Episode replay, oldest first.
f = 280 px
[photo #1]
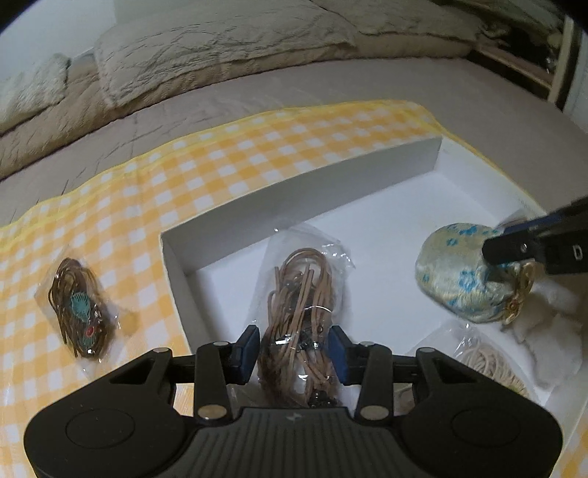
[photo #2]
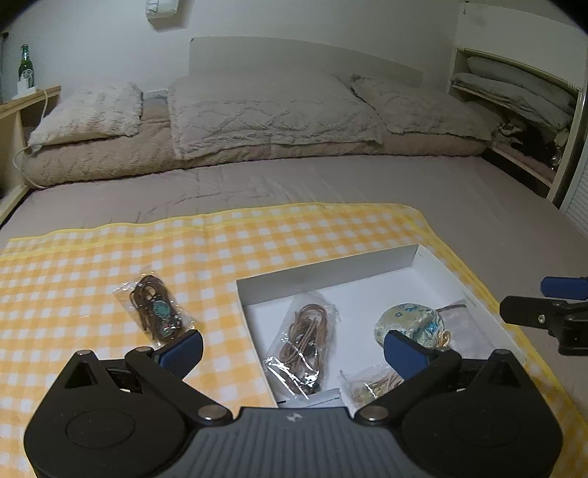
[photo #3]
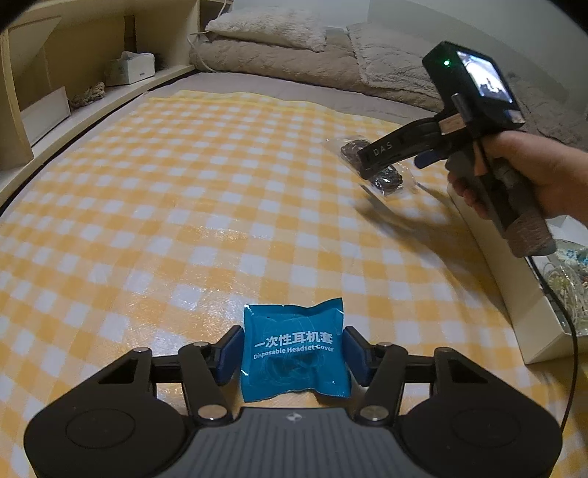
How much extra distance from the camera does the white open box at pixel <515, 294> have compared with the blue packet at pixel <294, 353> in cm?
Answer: 6.2 centimetres
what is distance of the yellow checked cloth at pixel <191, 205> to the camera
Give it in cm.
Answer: 24.1 centimetres
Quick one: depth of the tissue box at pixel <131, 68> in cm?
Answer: 47.5 centimetres
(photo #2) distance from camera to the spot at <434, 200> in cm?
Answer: 68.3 centimetres
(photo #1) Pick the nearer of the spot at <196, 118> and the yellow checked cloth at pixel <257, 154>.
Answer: the yellow checked cloth at pixel <257, 154>
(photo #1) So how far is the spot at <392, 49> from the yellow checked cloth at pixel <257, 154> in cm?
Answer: 77.6 centimetres
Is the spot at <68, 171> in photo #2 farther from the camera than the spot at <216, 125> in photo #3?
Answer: yep
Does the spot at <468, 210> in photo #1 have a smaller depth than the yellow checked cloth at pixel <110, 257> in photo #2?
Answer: yep
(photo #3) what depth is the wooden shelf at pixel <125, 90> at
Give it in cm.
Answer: 45.6 centimetres
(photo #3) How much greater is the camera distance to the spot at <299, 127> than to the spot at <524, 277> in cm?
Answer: 23.8 centimetres
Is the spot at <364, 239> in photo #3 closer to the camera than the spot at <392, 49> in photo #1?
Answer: yep
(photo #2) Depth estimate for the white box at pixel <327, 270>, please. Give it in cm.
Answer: 38.7 centimetres
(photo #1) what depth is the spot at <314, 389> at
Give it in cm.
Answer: 14.0 centimetres
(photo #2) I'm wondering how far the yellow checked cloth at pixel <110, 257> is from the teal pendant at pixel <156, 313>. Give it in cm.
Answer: 17.2 centimetres
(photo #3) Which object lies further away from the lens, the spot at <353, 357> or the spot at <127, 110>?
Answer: the spot at <127, 110>
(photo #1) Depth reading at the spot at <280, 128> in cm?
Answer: 34.3 centimetres
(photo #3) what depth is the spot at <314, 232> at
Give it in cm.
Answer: 24.5 centimetres
